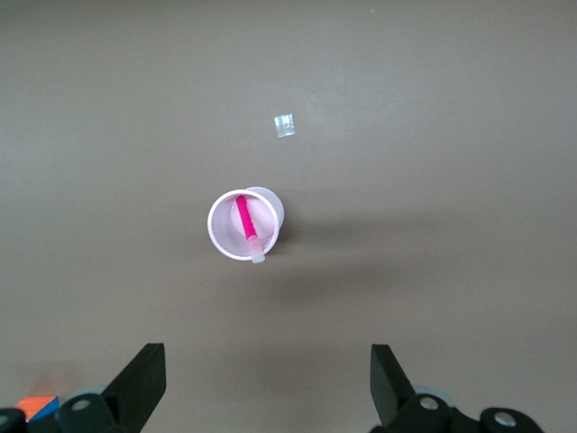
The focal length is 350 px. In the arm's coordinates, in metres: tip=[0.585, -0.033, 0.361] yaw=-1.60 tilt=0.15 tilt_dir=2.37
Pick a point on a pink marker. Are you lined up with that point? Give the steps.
Pink marker: pixel (257, 254)
Spot straight below the gripper: (308, 213)
Error right in the image ≈ -0.059 m
Error up in the image ≈ -0.033 m
Image right, in the arm's axes = (cos(yaw), sin(yaw)) = (cos(-1.60), sin(-1.60)) = (-0.029, -1.000)
Image up, in the arm's axes = (-sin(yaw), cos(yaw)) = (1.000, -0.029)
Move = error right × image right + error up × image up = -0.059 × (-0.029, -1.000) + (-0.033) × (1.000, -0.029) = (-0.031, 0.060) m
Target = tip + move = (0.585, -0.033) + (-0.031, 0.060) = (0.554, 0.027) m
Distance to move = √((-0.031)² + 0.060²) = 0.068 m
Lined up (within 0.02 m)? 0.068 ≥ 0.02, so no
